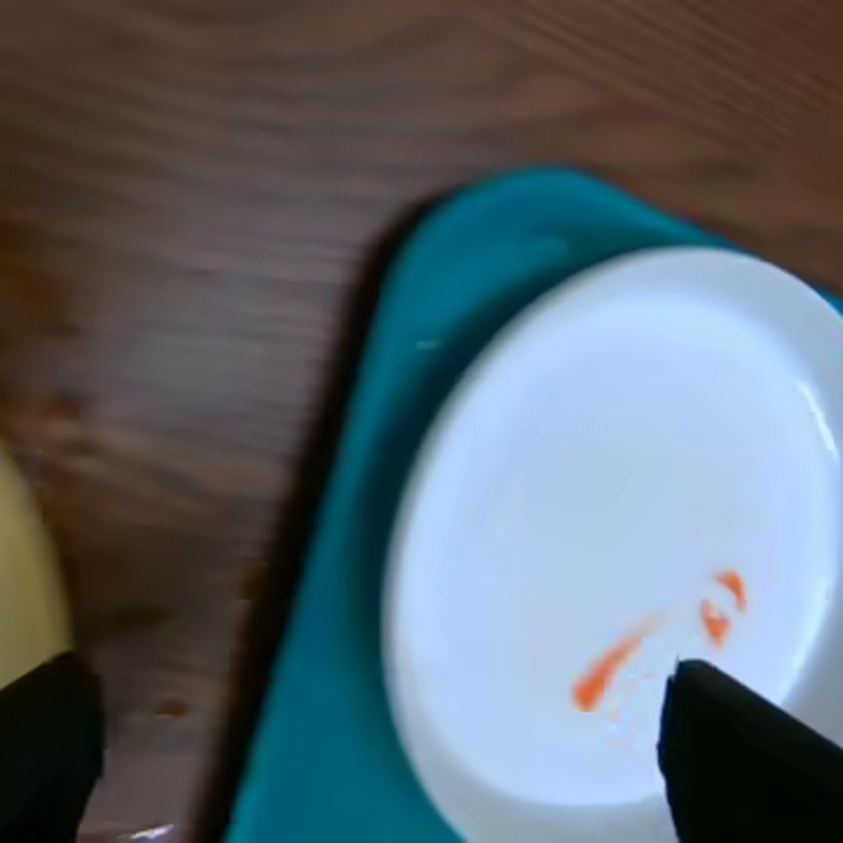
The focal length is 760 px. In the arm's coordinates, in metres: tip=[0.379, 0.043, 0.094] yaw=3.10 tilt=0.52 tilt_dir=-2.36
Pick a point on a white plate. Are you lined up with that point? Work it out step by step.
White plate: at (663, 453)
Spot straight below the gripper: (228, 525)
Gap right in the image ≈ 0.130 m
Gap up in the image ≈ 0.014 m
Image right, in the arm's axes = (cos(yaw), sin(yaw)) = (cos(3.10), sin(3.10)) = (-0.999, 0.042)
Image up, in the arm's axes = (-sin(yaw), cos(yaw)) = (-0.042, -0.999)
Move = gap right * image right + gap up * image up = 0.130 * (-0.999, 0.042) + 0.014 * (-0.042, -0.999) = (-0.130, -0.009) m
New position = tip + move = (0.379, 0.043) + (-0.130, -0.009) = (0.249, 0.034) m
Length of the move = sqrt((-0.130)^2 + (-0.009)^2) = 0.130 m
Lined up (within 0.02 m)? 0.130 >= 0.02, so no
